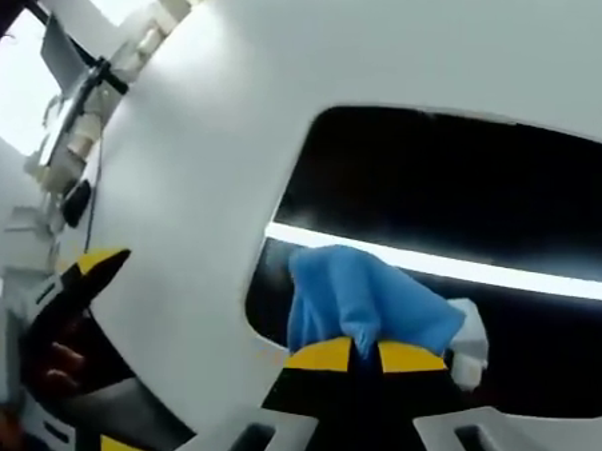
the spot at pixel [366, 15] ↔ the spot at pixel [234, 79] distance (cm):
15.8
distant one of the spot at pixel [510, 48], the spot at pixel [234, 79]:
spot at pixel [234, 79]
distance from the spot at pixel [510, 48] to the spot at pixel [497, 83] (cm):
4.9
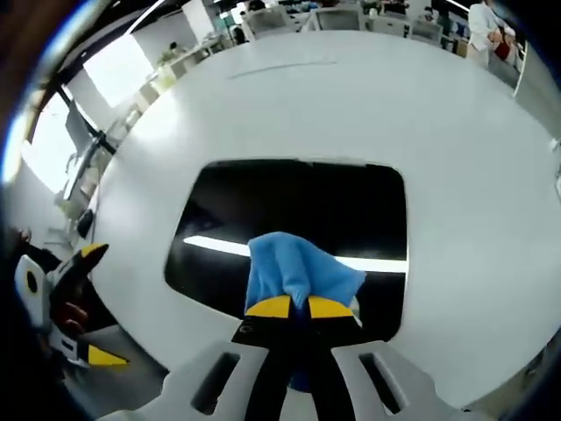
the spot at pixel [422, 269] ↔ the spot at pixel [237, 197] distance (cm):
18.3
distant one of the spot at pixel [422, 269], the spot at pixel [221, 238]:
spot at pixel [221, 238]
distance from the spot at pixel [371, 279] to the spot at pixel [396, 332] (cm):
4.9
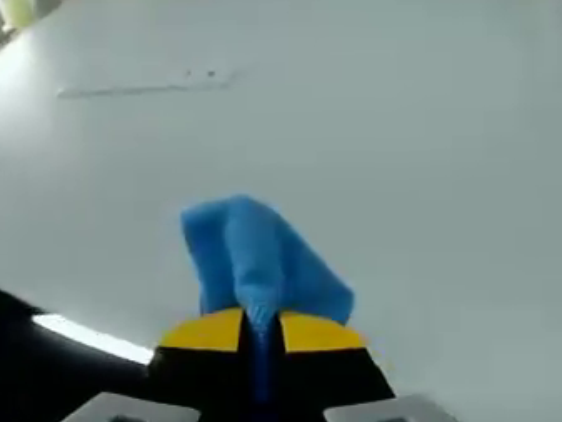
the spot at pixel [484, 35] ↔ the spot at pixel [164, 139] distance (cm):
51.5
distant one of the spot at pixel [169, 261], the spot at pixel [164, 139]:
spot at pixel [164, 139]
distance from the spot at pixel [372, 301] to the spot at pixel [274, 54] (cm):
35.5
